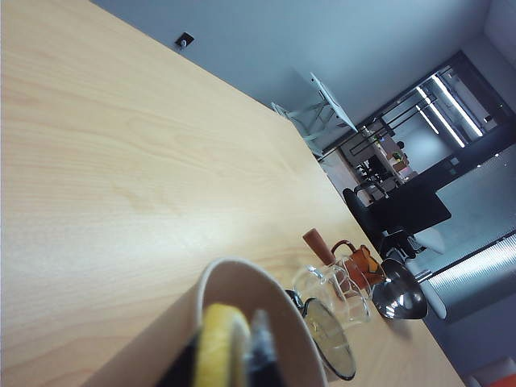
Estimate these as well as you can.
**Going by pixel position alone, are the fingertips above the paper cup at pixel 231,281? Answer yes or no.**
No.

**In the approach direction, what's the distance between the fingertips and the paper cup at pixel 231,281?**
That'd be 5.1 centimetres.

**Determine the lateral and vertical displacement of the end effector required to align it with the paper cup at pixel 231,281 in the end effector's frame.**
It's 0.5 centimetres to the left and 2.7 centimetres down.

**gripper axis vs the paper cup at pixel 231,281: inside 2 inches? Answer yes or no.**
yes

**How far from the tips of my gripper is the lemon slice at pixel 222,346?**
approx 0.7 centimetres

